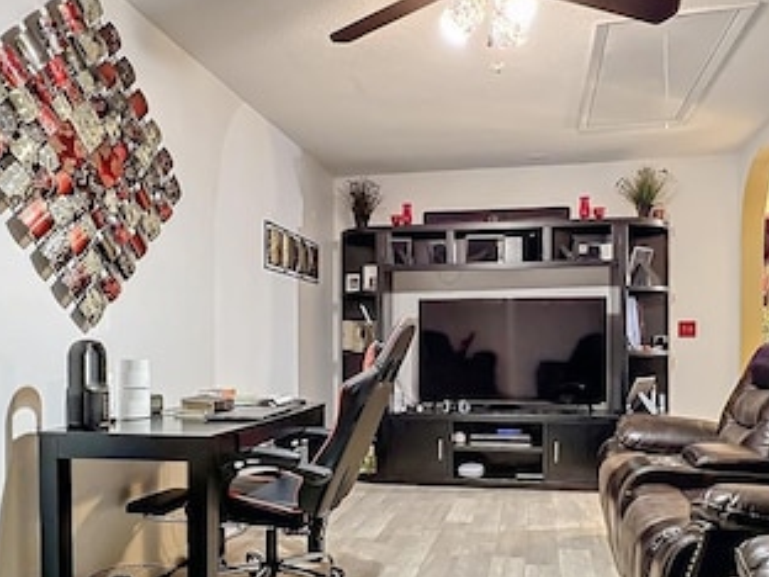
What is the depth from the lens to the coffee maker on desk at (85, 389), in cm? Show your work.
Opposite edges: (88, 337), (87, 430)
Actual span across the line of sight: about 31.5 cm
Span in the image = sqrt((88 - 87)^2 + (430 - 337)^2) = 93 px
Focal length: about 700 px
Depth = focal length * actual span / span in the image = 700 * 31.5 / 93 = 237.1 cm
